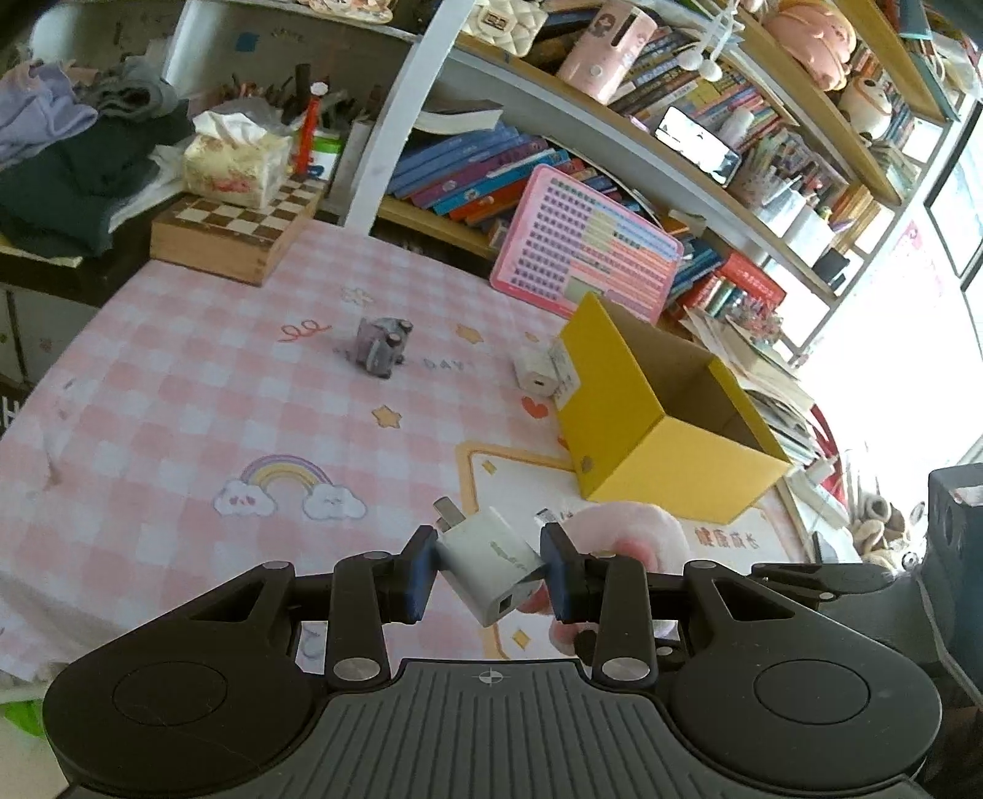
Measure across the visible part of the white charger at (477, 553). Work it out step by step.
Real span ~ 2.5 cm
Endpoints: (446, 578), (510, 527)
Apparent span = sqrt((510 - 446)**2 + (578 - 527)**2) = 82 px
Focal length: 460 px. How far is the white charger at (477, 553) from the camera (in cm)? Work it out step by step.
Depth = focal length * real span / apparent span = 460 * 2.5 / 82 = 14.0 cm
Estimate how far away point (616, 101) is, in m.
0.596
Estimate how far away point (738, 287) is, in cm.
89.9
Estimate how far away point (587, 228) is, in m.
0.692
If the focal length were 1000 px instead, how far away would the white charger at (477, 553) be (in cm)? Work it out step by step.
Depth = focal length * real span / apparent span = 1000 * 2.5 / 82 = 30.5 cm
